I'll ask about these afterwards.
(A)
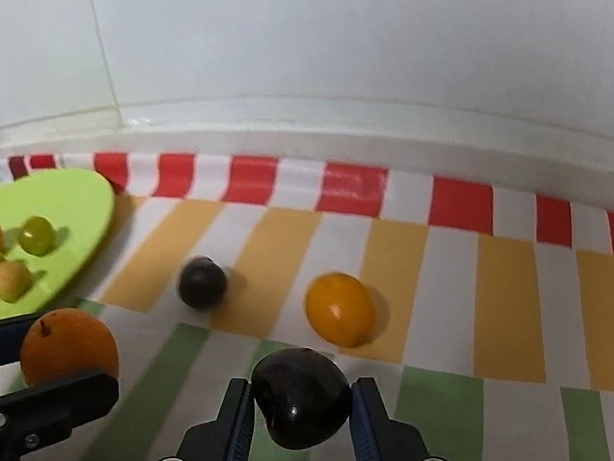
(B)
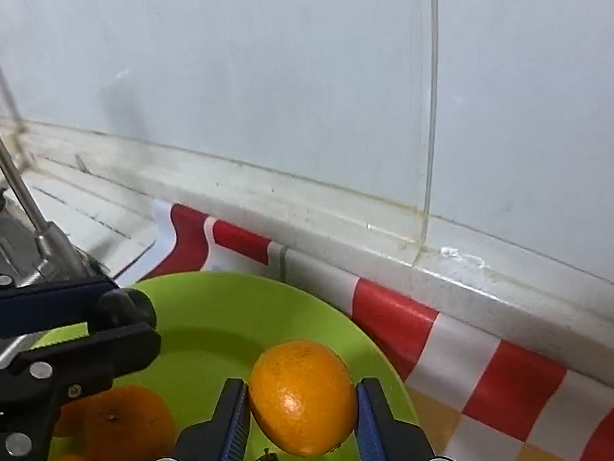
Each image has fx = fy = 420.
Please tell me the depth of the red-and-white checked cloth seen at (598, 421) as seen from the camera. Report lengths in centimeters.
about 14.1 centimeters
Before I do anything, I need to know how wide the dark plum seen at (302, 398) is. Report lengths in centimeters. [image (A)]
about 2.6 centimeters
